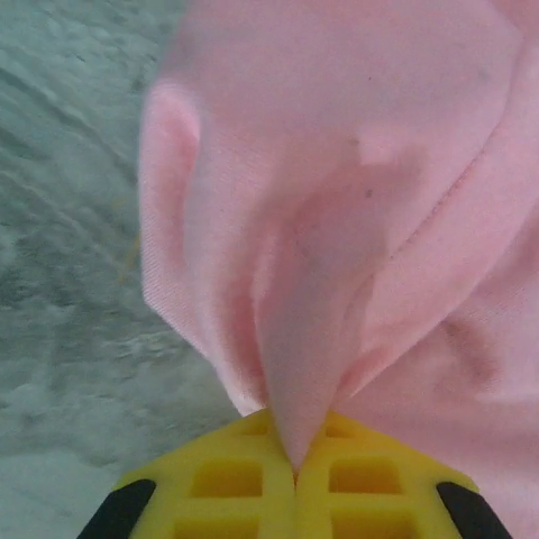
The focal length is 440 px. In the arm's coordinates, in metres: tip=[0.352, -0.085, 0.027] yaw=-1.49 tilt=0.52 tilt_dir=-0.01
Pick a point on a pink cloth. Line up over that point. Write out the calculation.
Pink cloth: pixel (391, 188)
Going straight down, the gripper lands at: (292, 425)
Error right in the picture ~ 0.022 m
Error up in the picture ~ 0.053 m
Picture right, in the arm's axes = (cos(yaw), sin(yaw)) = (cos(-1.49), sin(-1.49)) = (0.081, -0.997)
Picture up, in the arm's axes = (-sin(yaw), cos(yaw)) = (0.997, 0.081)
Move = error right * picture right + error up * picture up = 0.022 * (0.081, -0.997) + 0.053 * (0.997, 0.081) = (0.055, -0.018) m
Goal = tip + move = (0.352, -0.085) + (0.055, -0.018) = (0.407, -0.103) m
Distance to move = sqrt(0.055**2 + (-0.018)**2) = 0.058 m
Already lined up (within 0.02 m)? 0.058 >= 0.02, so no
